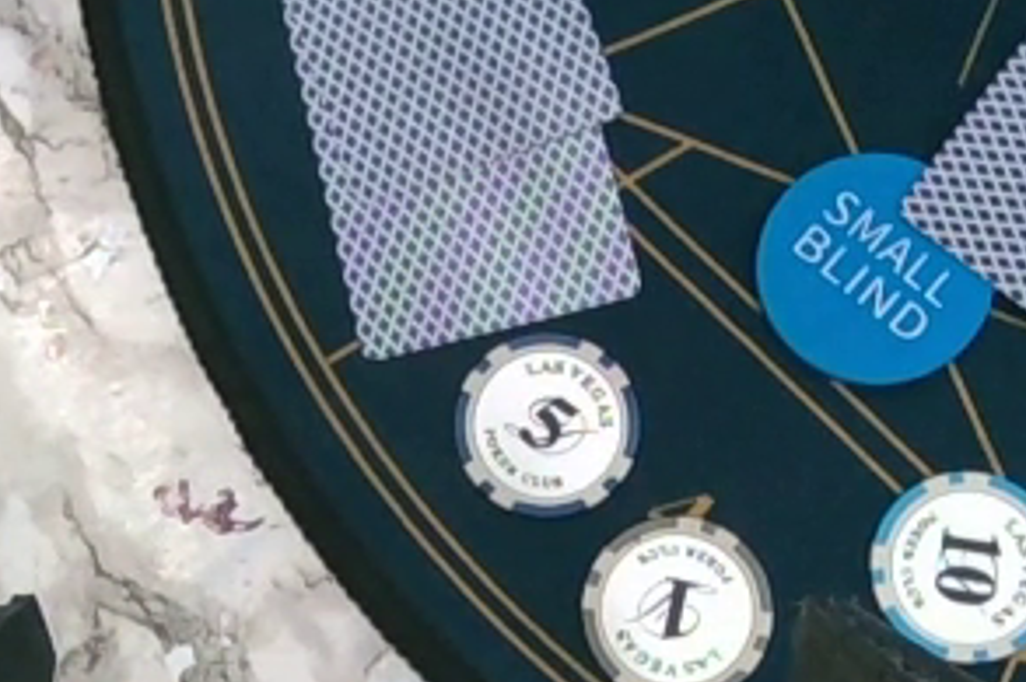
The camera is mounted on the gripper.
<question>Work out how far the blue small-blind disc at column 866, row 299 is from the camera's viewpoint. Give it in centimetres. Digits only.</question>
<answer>29.2</answer>
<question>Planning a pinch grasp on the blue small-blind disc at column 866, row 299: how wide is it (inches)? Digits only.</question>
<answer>1.5</answer>
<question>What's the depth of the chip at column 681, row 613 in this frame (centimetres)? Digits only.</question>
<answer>29.1</answer>
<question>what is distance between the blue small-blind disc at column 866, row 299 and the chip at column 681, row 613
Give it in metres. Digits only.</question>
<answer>0.078</answer>
